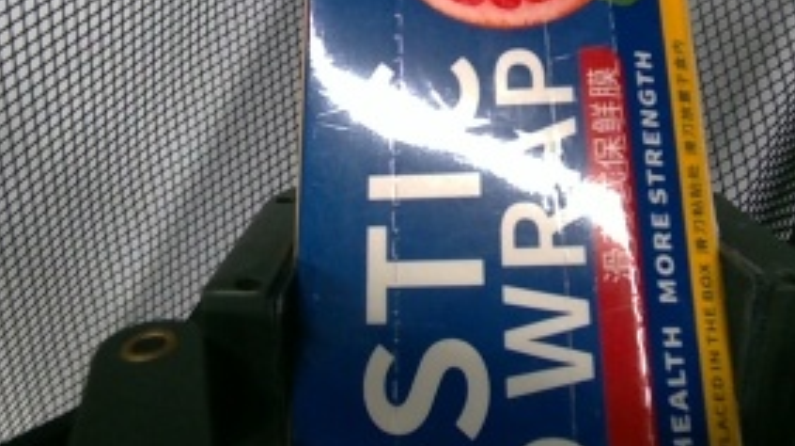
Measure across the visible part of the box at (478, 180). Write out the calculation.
True size ~ 5.0 cm
Opposite edges: (300, 180), (706, 180)
Size in pixels = 706 - 300 = 406 px
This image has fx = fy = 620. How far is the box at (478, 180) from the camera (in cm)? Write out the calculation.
Distance from the camera = focal length * true size / size in pixels = 620 * 5.0 / 406 = 7.6 cm
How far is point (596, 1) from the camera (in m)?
0.080
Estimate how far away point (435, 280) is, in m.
0.073
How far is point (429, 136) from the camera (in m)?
0.077
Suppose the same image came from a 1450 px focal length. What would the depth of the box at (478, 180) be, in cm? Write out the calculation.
Distance from the camera = focal length * true size / size in pixels = 1450 * 5.0 / 406 = 17.9 cm
